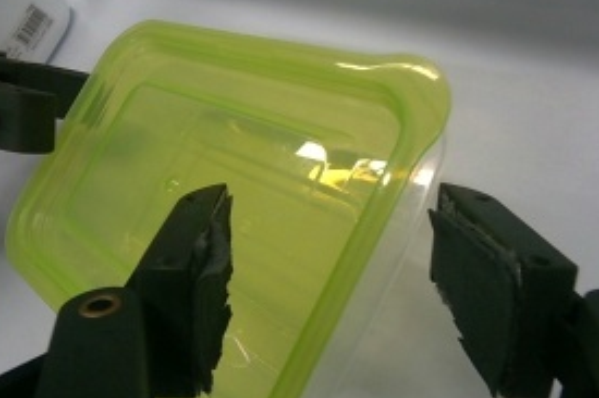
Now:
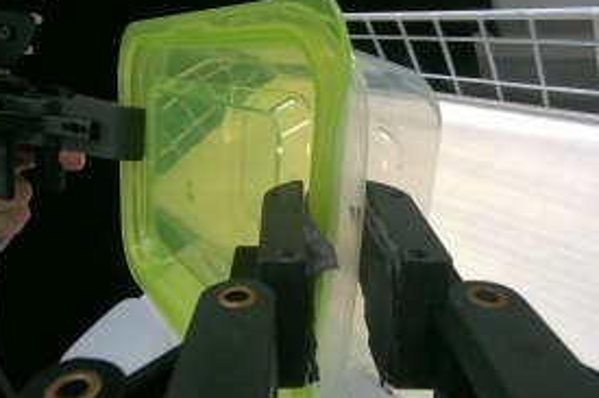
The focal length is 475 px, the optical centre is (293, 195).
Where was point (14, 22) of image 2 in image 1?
moved
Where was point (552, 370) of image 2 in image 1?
on the gripper
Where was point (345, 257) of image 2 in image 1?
moved
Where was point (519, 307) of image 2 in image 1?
on the gripper
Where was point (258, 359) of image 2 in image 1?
on the gripper
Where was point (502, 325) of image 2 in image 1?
on the gripper
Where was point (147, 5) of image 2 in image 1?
out of view
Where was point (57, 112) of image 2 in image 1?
moved
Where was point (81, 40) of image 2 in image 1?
out of view
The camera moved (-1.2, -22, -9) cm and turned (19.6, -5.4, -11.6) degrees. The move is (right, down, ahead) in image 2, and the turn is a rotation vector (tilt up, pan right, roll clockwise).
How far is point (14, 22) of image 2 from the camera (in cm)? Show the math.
Same point in image 1: it moved, so can't triangulate
Depth ≈ 24.8 cm
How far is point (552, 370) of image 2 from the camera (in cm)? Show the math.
Same point in image 1: it moves with the camera, so can't triangulate
Depth ≈ 5.4 cm
